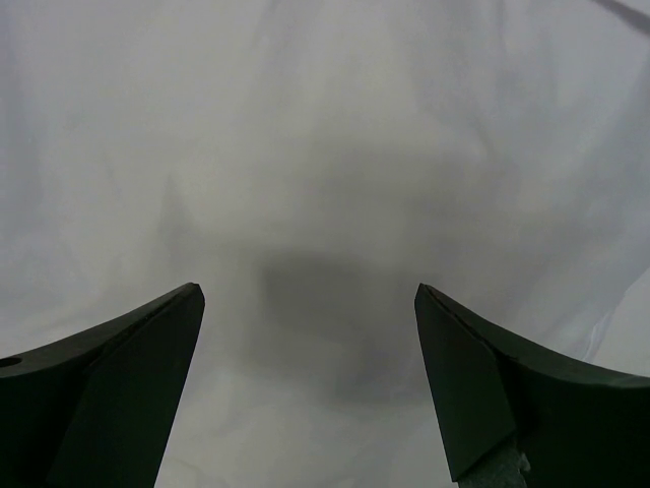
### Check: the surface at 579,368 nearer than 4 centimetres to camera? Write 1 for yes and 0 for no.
0

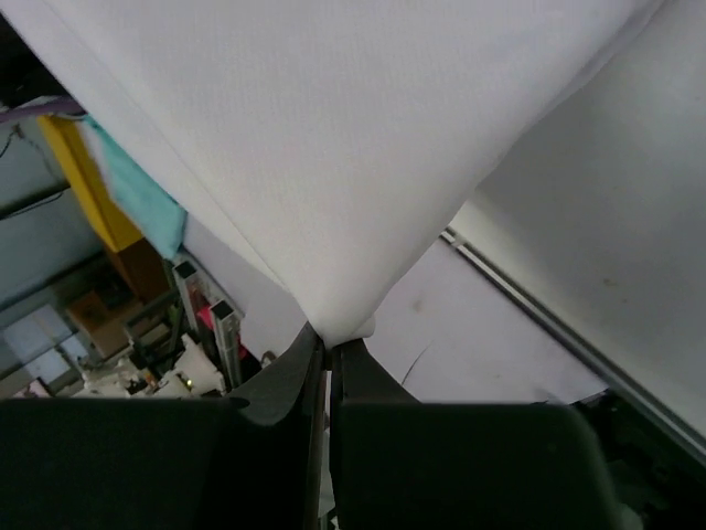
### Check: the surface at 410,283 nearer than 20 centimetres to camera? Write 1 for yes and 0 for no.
0

